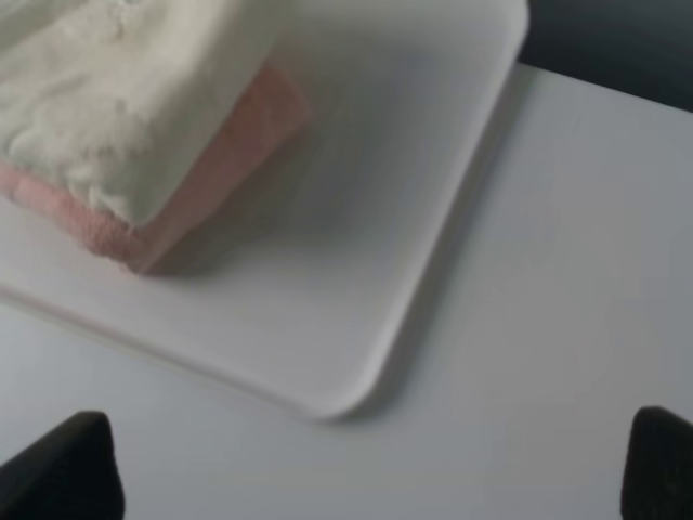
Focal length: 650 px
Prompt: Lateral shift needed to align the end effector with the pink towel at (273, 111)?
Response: 0.038m left

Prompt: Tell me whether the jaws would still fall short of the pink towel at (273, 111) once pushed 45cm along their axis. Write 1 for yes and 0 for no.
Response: 0

